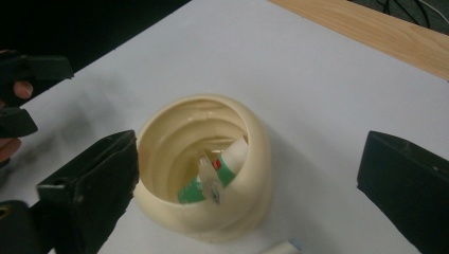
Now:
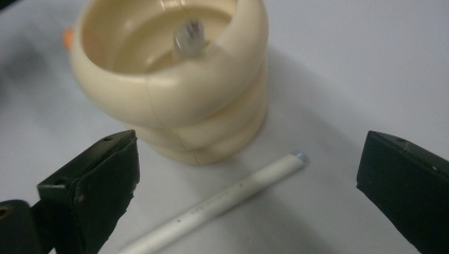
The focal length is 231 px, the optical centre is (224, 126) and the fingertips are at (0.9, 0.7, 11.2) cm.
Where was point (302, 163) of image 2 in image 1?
[297, 251]
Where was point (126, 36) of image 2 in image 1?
[160, 145]
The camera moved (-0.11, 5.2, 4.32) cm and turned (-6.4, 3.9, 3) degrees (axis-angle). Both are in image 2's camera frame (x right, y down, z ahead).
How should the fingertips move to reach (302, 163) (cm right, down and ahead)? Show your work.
In image 1: (297, 251)
Lens distortion: small
Without the rotation = (297, 251) rotated by (6.4, -3.9, -3) degrees = (282, 214)
Shift in y = 214 - 163 = 51 px
Pixels from centre = 214 - 126 = 88 px
Depth = (focal length × move down - pixels from centre × move ahead) / shift = (231 × 5.2 - 88 × 4.32) / 51 = (1201.2 - 380.16) / 51 = 821.04 / 51 = 16.1 cm
Right of the camera = (x - centre x) × depth / focal length = (302 - 224) × 16.1 / 231 = 5.4 cm
Down from the camera = (y - centre y) × depth / focal length = (163 - 126) × 16.1 / 231 = 2.6 cm
Offset = (right, down, depth) - fingertips = (5.4, 2.6, 16.1) - (0.9, 0.7, 11.2) = (4.5, 1.9, 4.9) cm
Is that point where the fingertips would close? no
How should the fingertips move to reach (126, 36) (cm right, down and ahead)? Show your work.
In image 1: (160, 145)
Lens distortion: small
Without the rotation = (160, 145) rotated by (6.4, -3.9, -3) degrees = (143, 123)
Shift in y = 123 - 36 = 87 px
Pixels from centre = 123 - 126 = -3 px
Depth = (focal length × move down - pixels from centre × move ahead) / shift = (231 × 5.2 - (-3) × 4.32) / 87 = (1201.2 - (-12.96)) / 87 = 1214.16 / 87 = 14.0 cm
Right of the camera = (x - centre x) × depth / focal length = (126 - 224) × 14.0 / 231 = -5.9 cm
Down from the camera = (y - centre y) × depth / focal length = (36 - 126) × 14.0 / 231 = -5.5 cm
Offset = (right, down, depth) - fingertips = (-5.9, -5.5, 14.0) - (0.9, 0.7, 11.2) = (-6.8, -6.2, 2.8) cm
Is that point where the fingertips would close? no
